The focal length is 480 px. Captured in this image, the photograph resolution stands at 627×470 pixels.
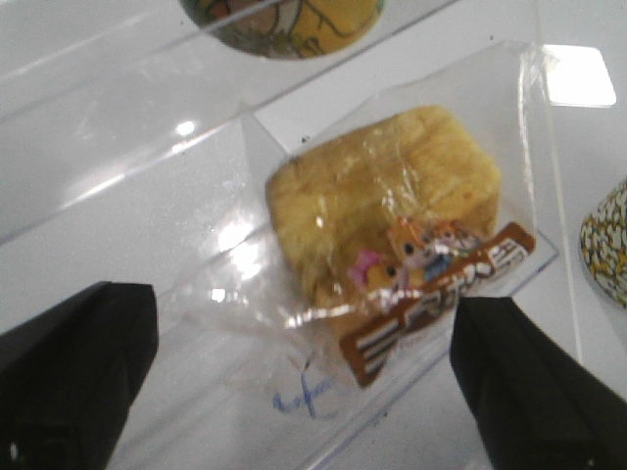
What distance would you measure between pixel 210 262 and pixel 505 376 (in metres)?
0.253

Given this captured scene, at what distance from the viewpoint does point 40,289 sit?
29.5 centimetres

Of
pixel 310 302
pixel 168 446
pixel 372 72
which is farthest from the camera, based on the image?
pixel 372 72

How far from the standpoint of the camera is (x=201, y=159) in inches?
13.89

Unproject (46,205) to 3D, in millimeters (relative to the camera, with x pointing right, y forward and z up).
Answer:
(-179, 324, 5)

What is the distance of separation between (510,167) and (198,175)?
237 mm

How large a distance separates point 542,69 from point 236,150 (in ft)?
0.926

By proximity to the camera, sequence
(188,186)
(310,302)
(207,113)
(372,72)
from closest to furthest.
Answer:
(310,302), (188,186), (207,113), (372,72)

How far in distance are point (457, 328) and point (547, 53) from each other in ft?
1.372

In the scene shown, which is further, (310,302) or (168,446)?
(168,446)

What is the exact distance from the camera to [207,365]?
0.931 ft

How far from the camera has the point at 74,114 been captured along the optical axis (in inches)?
14.36

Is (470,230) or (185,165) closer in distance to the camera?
(470,230)

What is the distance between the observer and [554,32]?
0.456 metres

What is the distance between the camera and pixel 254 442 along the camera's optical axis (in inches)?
10.47

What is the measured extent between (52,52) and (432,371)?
0.377 meters

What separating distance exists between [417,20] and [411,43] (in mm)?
34

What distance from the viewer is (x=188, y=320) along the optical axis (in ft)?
0.965

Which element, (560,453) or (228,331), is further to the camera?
(228,331)

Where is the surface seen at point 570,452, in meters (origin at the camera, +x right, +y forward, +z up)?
(0.035, 0.067, -0.033)

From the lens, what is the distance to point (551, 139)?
38.9 centimetres

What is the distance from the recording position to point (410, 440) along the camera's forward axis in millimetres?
274

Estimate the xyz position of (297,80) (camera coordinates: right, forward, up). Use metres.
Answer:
(-0.014, 0.399, 0.110)
